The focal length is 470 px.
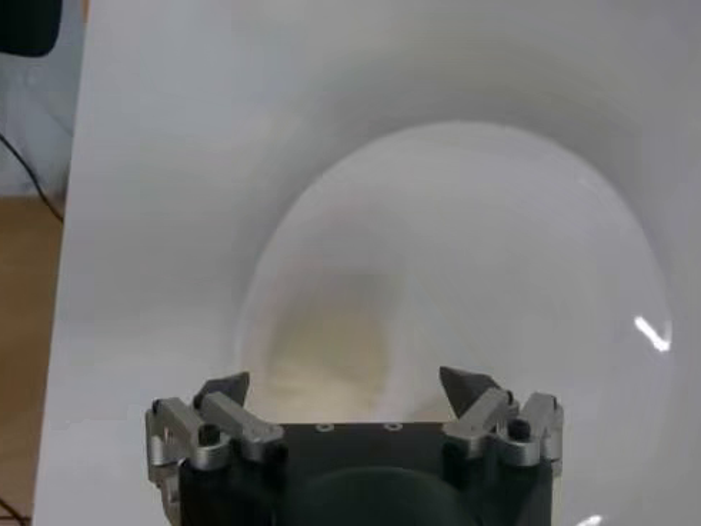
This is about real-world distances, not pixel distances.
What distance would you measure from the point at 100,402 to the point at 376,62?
289 mm

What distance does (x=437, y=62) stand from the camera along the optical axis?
334 mm

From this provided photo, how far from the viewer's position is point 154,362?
0.985ft

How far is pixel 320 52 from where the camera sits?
31.8cm

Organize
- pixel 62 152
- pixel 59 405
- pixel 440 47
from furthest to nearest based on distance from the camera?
pixel 62 152
pixel 440 47
pixel 59 405

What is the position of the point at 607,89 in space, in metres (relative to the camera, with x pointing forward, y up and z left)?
(0.362, 0.129, -0.191)

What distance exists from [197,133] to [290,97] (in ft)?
0.21

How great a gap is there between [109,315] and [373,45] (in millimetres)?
250

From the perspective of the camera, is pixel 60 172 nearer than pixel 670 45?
No

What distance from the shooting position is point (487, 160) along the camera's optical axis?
329mm

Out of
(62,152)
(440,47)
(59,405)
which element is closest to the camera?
(59,405)

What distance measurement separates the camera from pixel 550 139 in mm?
353

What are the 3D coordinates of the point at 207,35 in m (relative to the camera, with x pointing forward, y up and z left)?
(0.302, 0.147, 0.093)

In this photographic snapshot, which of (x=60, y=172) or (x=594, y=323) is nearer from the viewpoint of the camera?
(x=594, y=323)

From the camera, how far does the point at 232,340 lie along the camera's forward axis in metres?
0.31

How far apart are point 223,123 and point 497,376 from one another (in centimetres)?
26.0

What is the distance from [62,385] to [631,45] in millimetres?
468

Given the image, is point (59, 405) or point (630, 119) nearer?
point (59, 405)

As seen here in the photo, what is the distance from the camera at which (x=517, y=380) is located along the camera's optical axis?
35.0 centimetres

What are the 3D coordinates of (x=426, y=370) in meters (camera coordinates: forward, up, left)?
(0.336, -0.076, -0.053)

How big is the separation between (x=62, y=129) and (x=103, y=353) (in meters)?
0.61

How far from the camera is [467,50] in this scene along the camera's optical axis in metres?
0.34

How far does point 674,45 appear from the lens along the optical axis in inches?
14.65
